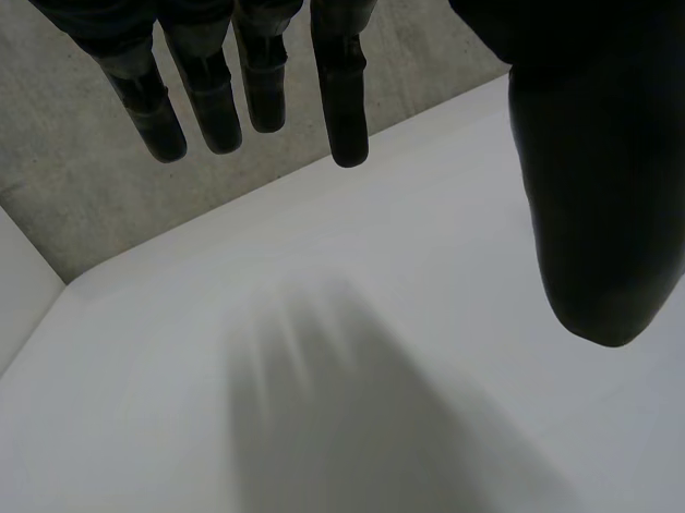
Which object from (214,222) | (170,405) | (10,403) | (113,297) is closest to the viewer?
(170,405)

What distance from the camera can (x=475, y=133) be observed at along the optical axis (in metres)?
0.49

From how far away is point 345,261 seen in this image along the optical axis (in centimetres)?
34.3

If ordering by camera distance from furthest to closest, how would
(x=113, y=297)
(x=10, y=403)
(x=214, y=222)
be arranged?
1. (x=214, y=222)
2. (x=113, y=297)
3. (x=10, y=403)

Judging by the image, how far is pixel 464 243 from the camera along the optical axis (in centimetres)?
29.9

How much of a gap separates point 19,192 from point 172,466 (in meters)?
0.51

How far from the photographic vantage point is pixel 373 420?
19.6 cm

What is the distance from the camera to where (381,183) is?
1.525 ft

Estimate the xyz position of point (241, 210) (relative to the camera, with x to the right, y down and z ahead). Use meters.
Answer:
(-0.133, -0.061, 0.569)

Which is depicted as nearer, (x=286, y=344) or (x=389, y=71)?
(x=286, y=344)

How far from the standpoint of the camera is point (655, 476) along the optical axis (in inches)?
5.27

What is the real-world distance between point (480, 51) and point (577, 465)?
2.143 feet

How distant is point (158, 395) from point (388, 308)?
16.2 centimetres

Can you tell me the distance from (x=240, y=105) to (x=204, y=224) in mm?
172

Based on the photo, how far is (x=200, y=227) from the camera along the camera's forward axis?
577 millimetres

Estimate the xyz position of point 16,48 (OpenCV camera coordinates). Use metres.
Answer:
(-0.381, -0.244, 0.503)

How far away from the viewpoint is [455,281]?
0.26 m

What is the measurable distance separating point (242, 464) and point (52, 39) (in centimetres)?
55.5

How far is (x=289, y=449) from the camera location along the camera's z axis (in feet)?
0.66

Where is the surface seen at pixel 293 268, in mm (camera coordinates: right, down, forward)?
(-41, 10, 366)

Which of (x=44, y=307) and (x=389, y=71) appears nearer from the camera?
(x=44, y=307)

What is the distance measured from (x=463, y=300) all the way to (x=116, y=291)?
410 mm

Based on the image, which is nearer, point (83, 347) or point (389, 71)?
point (83, 347)
